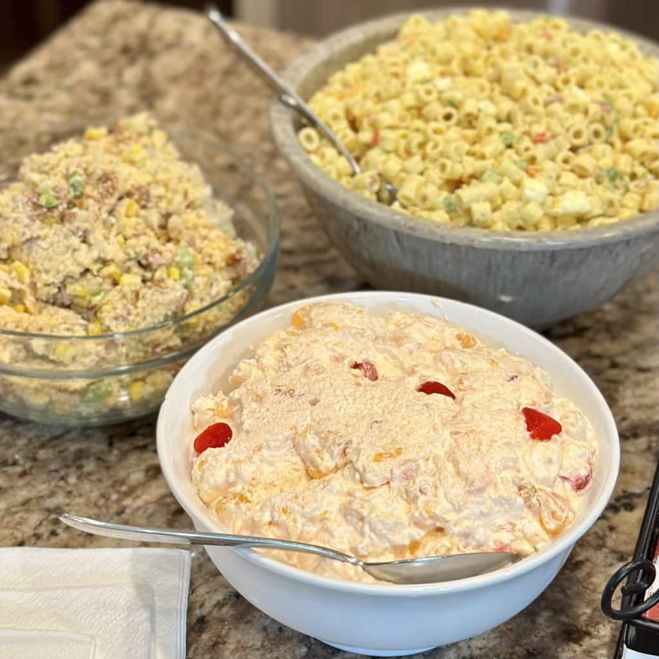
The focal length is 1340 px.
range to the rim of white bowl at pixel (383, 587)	60.7 centimetres
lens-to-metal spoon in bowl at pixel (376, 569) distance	62.5 centimetres
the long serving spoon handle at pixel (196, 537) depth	62.9 centimetres
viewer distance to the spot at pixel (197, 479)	67.2 centimetres
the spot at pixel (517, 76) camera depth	87.8 centimetres
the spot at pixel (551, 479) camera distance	66.1 centimetres
